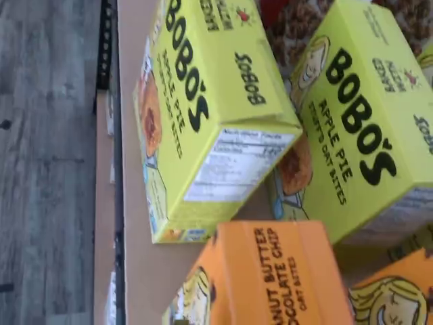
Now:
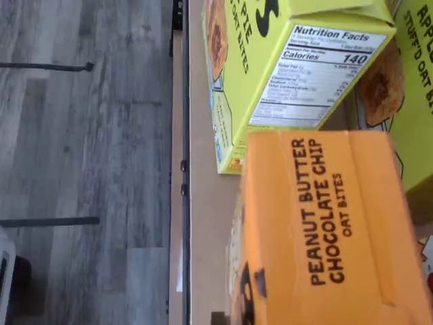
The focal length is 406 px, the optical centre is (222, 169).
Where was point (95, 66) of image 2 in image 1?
[12, 124]
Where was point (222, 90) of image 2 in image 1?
[156, 167]
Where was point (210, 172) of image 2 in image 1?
[144, 243]
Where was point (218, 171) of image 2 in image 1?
[153, 241]
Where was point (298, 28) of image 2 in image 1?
[225, 130]
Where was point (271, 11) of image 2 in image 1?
[202, 112]
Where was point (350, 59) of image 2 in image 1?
[267, 151]
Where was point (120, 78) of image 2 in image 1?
[40, 135]
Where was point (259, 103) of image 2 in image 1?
[193, 184]
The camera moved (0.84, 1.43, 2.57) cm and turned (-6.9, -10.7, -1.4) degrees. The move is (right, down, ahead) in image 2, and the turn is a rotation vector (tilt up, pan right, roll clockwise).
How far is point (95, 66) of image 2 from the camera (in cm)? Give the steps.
In image 1: (12, 124)
Lens distortion: small
Without the rotation = (12, 124) rotated by (6.9, 10.7, 1.4) degrees = (99, 75)
Parallax in y = 75 - 66 = 9 px, too small to triangulate
Depth ~ 120.4 cm
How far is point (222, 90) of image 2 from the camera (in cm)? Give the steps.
In image 1: (156, 167)
Lens distortion: small
Without the rotation = (156, 167) rotated by (6.9, 10.7, 1.4) degrees = (233, 117)
Parallax in y = 117 - 90 = 27 px
Pixels from centre = 117 - 169 = -52 px
Depth = (focal length * move down - pixels from centre * move ahead) / parallax = (406 * 1.43 - (-52) * 2.57) / 27 = (580.58 - (-133.64)) / 27 = 714.22 / 27 = 26.5 cm
